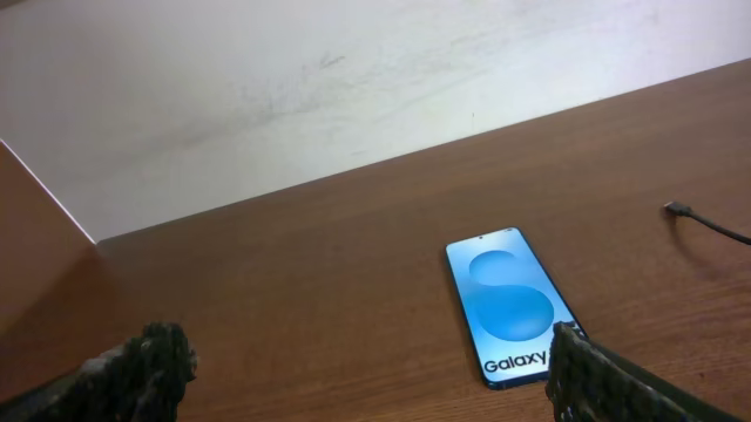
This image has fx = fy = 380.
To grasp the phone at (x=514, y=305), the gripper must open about 7 centimeters.
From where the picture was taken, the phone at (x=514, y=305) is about 30 centimeters away.
